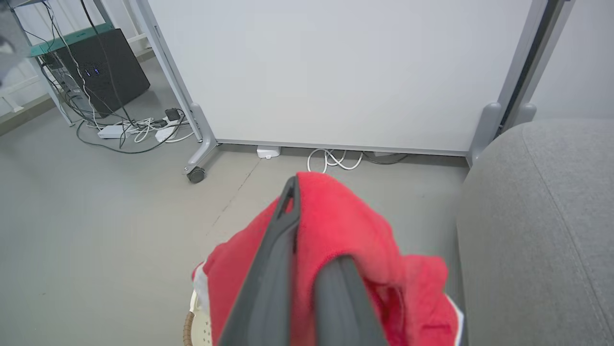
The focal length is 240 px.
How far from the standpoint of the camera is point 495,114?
1.988 ft

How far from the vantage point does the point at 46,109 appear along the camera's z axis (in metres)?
1.85

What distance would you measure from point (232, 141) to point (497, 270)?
0.90 m

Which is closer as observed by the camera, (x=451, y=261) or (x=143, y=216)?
(x=451, y=261)

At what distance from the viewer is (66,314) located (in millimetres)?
581

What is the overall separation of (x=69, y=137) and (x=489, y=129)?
84.61 inches

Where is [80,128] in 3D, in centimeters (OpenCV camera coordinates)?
(-148.3, -28.4, 149.1)

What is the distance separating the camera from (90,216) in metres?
0.85

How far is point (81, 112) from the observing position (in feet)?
4.99

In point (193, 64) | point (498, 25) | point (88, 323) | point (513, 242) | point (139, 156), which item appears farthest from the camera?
point (139, 156)

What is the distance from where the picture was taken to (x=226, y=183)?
2.888 feet

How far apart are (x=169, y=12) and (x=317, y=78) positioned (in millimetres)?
478

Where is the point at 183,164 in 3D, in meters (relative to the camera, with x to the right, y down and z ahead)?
(-0.525, -0.030, 1.011)

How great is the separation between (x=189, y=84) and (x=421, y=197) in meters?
0.86

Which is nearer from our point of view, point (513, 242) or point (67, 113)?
point (513, 242)

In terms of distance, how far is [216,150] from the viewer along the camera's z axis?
105.8cm

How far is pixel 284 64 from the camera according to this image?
0.68 meters
